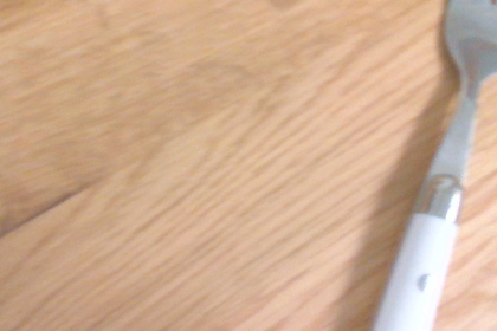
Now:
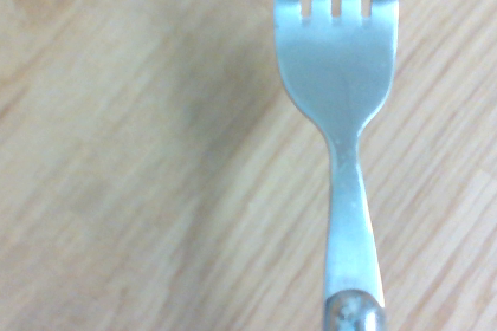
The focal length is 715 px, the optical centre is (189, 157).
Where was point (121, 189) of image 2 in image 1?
[309, 3]
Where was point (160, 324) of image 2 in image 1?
[301, 113]
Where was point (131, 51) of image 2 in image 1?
out of view
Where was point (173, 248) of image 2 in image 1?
[331, 63]
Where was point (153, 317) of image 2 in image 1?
[297, 106]
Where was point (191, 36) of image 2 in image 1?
out of view
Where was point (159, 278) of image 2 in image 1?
[312, 80]
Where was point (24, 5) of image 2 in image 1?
out of view
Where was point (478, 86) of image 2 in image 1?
out of view
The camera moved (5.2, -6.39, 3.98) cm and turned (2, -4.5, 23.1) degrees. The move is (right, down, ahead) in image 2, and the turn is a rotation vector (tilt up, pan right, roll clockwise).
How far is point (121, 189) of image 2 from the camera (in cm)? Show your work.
In image 1: (309, 3)
Lens distortion: small
With the camera's turn undone = (309, 3) rotated by (-2, 4.5, -23.1) degrees = (299, -19)
Disparity in y = -19 - 189 = -208 px
Pixels from centre = -19 - 157 = -176 px
Depth = (focal length × move down - pixels from centre × move ahead) / disparity = (715 × (-6.39) - (-176) × 3.98) / (-208) = (-4568.85 - (-700.48)) / (-208) = -3868.37 / (-208) = 18.6 cm
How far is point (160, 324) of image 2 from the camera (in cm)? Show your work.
In image 1: (301, 113)
Lens distortion: small
With the camera's turn undone = (301, 113) rotated by (-2, 4.5, -23.1) degrees = (336, 85)
Disparity in y = 85 - 324 = -239 px
Pixels from centre = 85 - 157 = -72 px
Depth = (focal length × move down - pixels from centre × move ahead) / disparity = (715 × (-6.39) - (-72) × 3.98) / (-239) = (-4568.85 - (-286.56)) / (-239) = -4282.29 / (-239) = 17.9 cm
